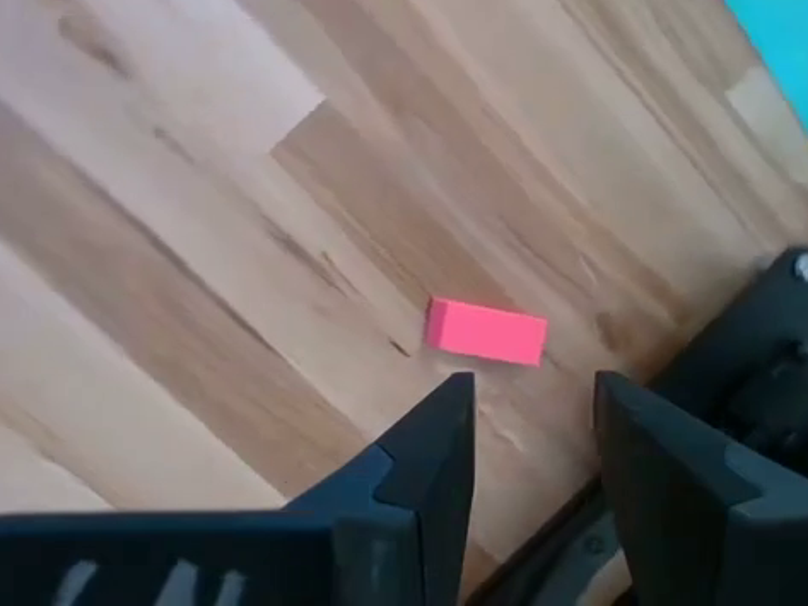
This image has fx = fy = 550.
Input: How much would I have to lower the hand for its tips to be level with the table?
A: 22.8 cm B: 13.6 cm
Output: B: 13.6 cm
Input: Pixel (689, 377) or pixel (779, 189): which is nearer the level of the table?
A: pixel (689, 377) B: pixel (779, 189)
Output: B: pixel (779, 189)
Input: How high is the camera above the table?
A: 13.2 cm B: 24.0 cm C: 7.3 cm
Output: B: 24.0 cm
